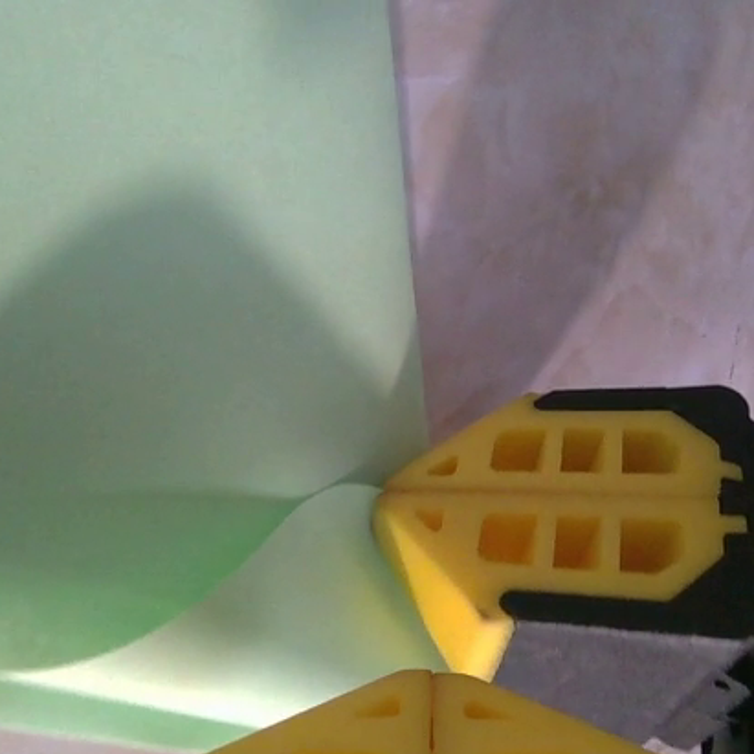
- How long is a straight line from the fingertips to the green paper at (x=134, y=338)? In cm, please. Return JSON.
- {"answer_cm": 6.6}
